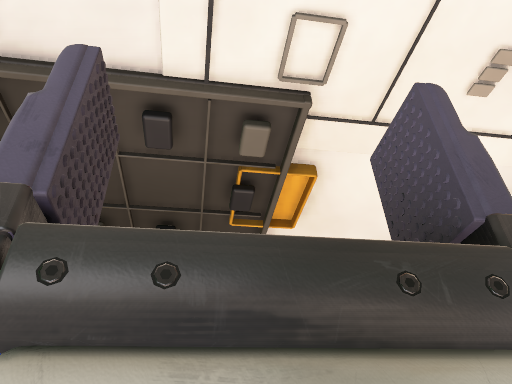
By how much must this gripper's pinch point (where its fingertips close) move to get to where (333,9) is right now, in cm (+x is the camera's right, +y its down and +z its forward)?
(6.0, -11.6, 16.9)

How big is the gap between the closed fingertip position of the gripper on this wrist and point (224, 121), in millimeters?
262

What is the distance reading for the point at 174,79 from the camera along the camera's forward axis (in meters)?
0.343

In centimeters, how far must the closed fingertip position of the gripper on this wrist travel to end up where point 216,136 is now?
27.8

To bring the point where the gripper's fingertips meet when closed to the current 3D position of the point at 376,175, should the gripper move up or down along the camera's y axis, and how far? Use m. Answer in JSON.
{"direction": "down", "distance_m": 0.021}

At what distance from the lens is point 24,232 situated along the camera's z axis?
0.063 m

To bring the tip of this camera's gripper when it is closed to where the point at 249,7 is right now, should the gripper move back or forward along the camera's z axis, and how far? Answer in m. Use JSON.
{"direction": "forward", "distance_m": 0.166}

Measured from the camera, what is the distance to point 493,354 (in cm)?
6.5

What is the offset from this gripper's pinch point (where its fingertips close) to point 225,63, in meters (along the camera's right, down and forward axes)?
(-0.028, -0.086, 0.206)

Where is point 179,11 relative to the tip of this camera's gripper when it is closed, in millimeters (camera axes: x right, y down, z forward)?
(-60, -114, 167)

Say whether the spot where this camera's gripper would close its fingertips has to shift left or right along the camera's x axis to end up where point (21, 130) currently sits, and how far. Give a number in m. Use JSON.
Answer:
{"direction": "left", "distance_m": 0.053}

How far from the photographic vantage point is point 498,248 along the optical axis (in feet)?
0.251

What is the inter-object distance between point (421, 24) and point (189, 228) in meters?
0.386

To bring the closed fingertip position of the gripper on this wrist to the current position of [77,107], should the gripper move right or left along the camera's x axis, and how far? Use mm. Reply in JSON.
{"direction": "left", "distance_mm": 44}

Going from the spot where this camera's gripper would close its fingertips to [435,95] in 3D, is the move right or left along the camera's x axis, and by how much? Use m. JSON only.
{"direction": "right", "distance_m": 0.054}

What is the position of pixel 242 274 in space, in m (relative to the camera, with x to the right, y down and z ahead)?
(-0.002, 0.014, 0.065)

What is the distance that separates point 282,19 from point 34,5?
0.634ft

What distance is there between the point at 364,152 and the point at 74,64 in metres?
0.376

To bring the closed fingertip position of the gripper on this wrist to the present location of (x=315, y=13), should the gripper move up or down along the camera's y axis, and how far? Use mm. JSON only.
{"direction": "up", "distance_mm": 114}

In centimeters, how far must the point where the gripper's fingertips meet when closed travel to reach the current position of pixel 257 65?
22.5
